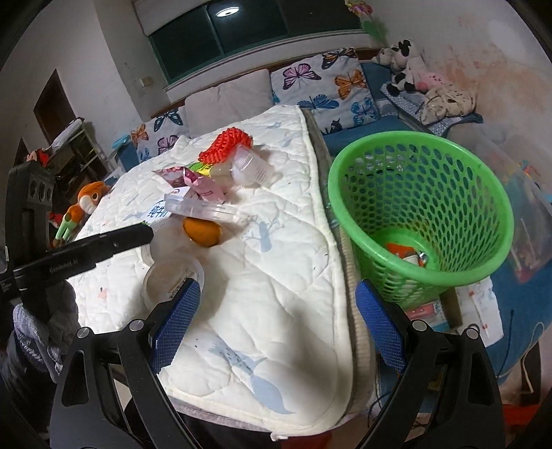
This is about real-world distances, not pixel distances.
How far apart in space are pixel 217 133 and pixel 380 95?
1.083 m

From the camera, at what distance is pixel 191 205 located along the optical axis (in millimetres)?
231

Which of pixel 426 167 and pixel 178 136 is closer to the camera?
pixel 426 167

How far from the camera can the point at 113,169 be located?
1.593 meters

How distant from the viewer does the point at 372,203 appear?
37.6 cm

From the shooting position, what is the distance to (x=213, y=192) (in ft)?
0.903

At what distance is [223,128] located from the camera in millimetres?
620

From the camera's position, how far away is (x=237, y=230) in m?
0.256

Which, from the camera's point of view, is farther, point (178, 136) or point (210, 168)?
point (178, 136)

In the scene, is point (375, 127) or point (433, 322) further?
point (375, 127)

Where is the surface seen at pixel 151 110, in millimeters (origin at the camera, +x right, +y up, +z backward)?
(-1147, 1020, -1486)

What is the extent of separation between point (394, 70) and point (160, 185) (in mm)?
1370

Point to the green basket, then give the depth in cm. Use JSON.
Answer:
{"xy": [424, 207], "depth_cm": 35.5}

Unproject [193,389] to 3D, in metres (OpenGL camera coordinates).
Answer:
(-0.074, -0.145, -0.132)

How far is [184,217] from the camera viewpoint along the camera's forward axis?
240mm

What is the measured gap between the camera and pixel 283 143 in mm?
393

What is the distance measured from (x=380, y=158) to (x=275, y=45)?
6.073 ft

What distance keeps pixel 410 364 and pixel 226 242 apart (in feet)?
0.742
